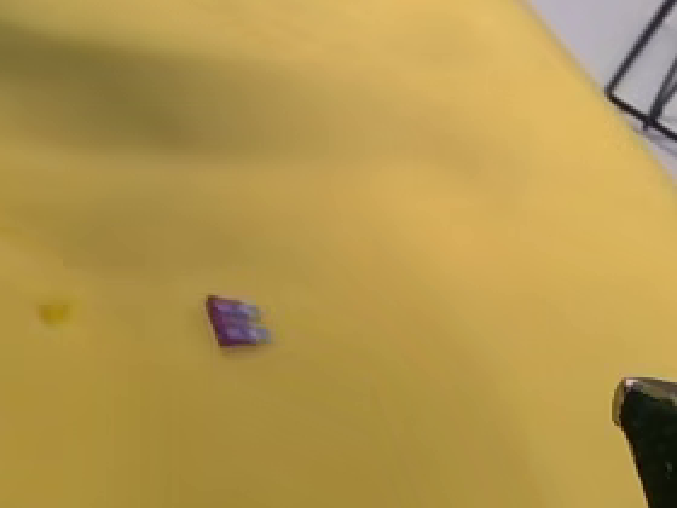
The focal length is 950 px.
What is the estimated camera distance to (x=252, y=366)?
29.2 centimetres

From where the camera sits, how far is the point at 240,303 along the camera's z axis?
0.310m

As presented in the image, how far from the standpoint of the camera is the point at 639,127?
0.622 meters

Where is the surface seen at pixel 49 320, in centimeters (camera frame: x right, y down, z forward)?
(-8.3, 1.9, 27.0)

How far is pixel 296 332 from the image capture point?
0.311 m

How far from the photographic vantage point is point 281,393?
0.289 m

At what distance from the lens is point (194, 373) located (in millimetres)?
279

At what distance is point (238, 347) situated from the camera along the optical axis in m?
0.295

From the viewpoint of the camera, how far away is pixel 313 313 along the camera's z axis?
32.1 centimetres

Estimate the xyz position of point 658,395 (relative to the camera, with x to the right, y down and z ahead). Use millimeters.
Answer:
(32, 15, 101)

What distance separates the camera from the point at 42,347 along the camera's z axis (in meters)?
0.262
